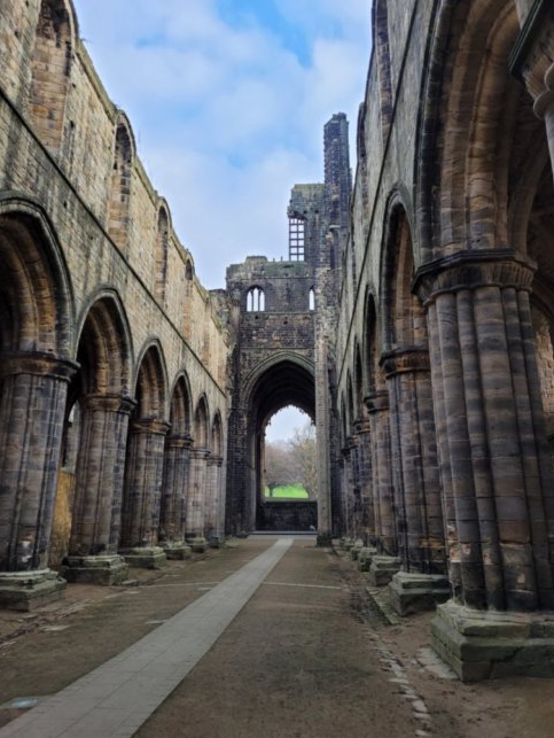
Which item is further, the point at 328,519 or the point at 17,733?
the point at 328,519

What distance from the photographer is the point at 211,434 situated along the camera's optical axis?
74.7 ft

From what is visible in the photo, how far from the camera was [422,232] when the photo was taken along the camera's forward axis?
601cm

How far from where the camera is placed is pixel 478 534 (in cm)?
507

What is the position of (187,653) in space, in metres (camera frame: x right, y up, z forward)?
(-0.86, -2.75, 5.35)

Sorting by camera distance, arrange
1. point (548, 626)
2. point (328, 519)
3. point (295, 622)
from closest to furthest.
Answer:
1. point (548, 626)
2. point (295, 622)
3. point (328, 519)

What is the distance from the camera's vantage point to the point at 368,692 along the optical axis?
14.1 ft

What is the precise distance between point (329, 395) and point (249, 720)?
23.6 metres

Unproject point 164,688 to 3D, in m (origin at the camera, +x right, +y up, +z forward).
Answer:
(-0.87, -2.46, 4.27)

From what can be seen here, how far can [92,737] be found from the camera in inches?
130

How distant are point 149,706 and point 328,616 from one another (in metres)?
4.09

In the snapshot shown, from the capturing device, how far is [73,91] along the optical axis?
9.84m

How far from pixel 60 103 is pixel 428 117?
6.67 meters

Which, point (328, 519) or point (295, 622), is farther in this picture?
point (328, 519)

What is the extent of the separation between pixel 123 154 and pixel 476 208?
9.56m

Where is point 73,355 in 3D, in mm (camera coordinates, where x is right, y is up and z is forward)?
(-3389, 230, 9236)

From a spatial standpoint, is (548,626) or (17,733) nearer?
(17,733)

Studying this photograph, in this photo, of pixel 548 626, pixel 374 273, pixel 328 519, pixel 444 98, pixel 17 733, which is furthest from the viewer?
pixel 328 519

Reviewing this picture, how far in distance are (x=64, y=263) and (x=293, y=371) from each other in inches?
1007

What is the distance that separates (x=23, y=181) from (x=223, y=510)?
19.4 m

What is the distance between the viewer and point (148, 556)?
13753mm

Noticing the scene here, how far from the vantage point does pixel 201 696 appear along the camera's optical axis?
4107 millimetres

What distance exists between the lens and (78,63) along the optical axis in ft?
32.8
